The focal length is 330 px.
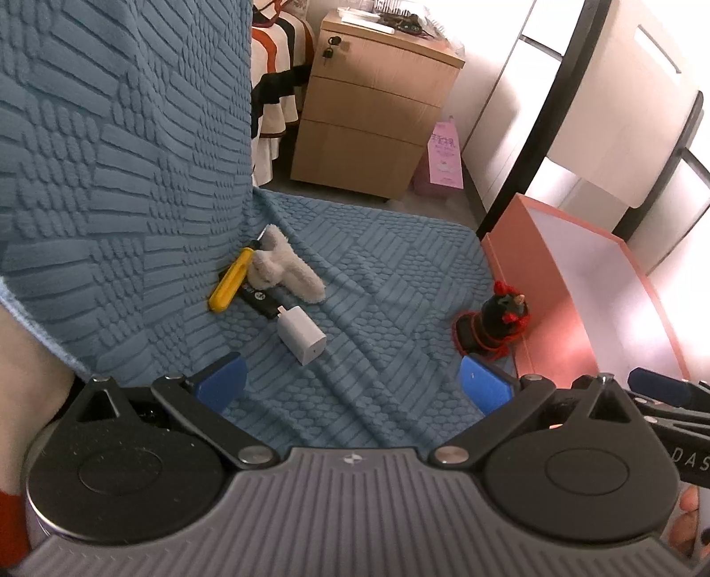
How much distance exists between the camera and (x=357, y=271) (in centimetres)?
42.3

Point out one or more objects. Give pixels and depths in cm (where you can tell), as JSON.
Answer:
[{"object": "blue textured cover", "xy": [377, 289], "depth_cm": 40.8}, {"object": "white wall panels", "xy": [621, 111]}]

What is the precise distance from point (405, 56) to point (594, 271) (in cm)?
73.0

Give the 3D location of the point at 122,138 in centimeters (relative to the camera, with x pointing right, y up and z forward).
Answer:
(-13.4, 8.0, 14.5)

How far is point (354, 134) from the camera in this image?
3.196 feet

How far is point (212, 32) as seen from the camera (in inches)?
8.46

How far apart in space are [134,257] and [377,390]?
0.834ft

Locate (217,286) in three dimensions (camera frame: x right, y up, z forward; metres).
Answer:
(-0.144, -0.011, 0.328)

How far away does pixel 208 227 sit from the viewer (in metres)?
0.311

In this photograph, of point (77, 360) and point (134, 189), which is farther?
point (134, 189)

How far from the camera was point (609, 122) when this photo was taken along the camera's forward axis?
0.363 m

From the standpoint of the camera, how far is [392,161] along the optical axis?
105.6 centimetres

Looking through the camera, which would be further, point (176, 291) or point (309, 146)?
point (309, 146)

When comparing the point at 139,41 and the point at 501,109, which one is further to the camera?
the point at 501,109

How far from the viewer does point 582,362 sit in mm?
277

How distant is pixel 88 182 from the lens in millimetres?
123

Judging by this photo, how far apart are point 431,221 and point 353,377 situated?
1.000 feet

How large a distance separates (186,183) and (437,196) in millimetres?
1186
